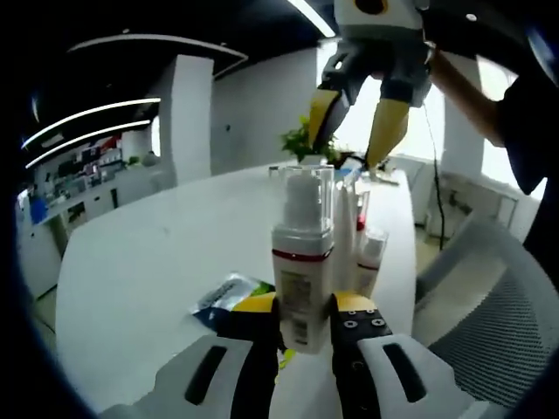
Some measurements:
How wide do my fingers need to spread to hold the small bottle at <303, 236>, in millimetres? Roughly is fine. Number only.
28
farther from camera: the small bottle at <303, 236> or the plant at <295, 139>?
plant
